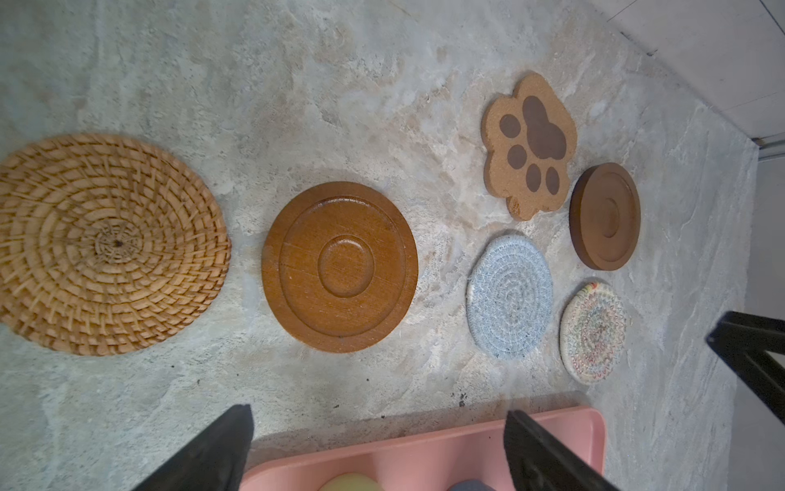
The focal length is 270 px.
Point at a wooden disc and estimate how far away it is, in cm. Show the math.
Location: (339, 254)
Edges: (262, 267), (417, 267)
Span in the image = 417 - 262 = 155 px
True span ≈ 10.8 cm
Distance from the camera = focal length × true span / span in the image = 270 × 10.8 / 155 = 18.8 cm
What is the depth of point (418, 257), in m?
0.21
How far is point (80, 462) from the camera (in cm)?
14.4
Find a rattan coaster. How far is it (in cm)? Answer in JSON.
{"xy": [115, 246], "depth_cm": 14.5}
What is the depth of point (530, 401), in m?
0.28
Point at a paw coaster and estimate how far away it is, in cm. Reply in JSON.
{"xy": [530, 135], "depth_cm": 26.3}
